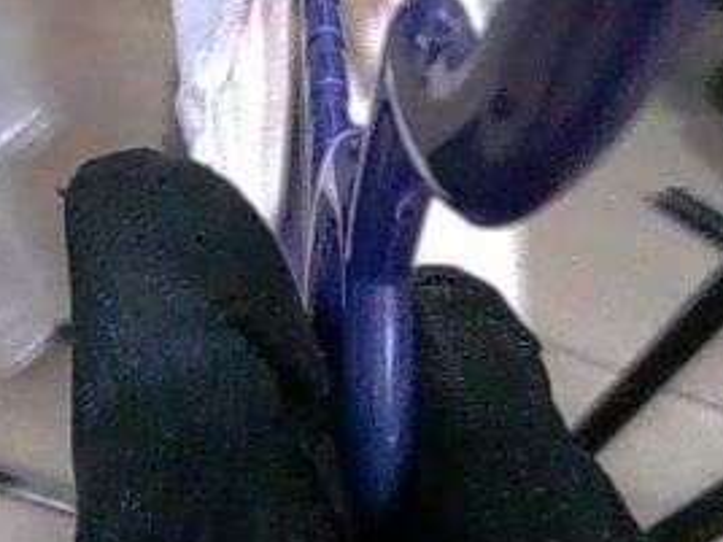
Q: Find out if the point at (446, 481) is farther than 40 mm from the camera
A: yes
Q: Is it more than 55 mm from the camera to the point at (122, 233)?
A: yes
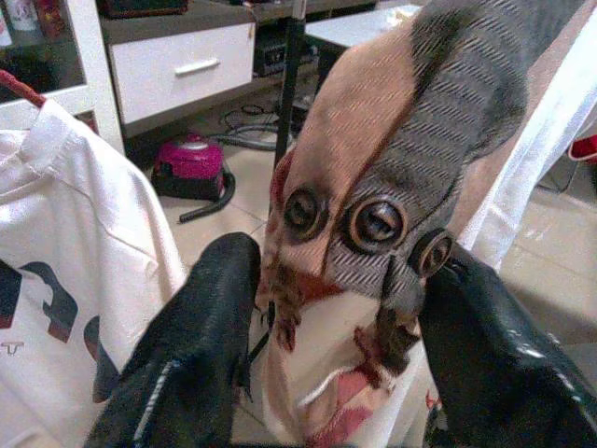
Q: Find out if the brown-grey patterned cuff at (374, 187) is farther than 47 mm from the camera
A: yes
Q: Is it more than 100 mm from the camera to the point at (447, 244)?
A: no
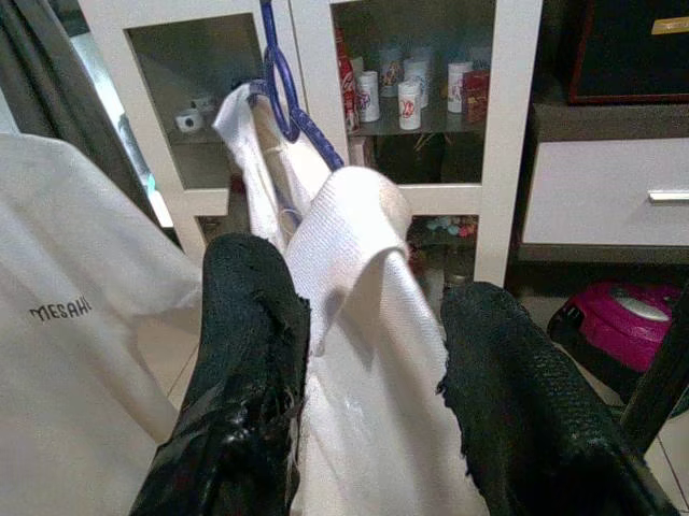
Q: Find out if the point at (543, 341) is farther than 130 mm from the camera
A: no
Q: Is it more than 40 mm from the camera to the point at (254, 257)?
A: yes
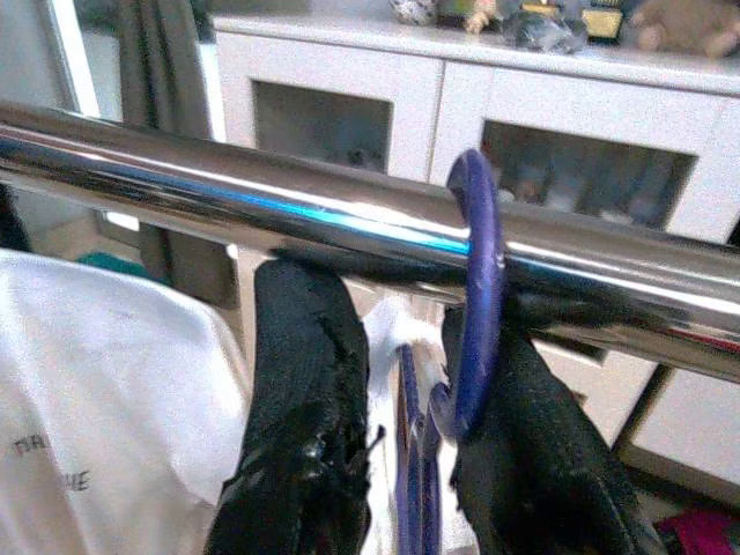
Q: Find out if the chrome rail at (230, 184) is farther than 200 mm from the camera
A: no
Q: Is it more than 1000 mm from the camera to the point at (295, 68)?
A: no
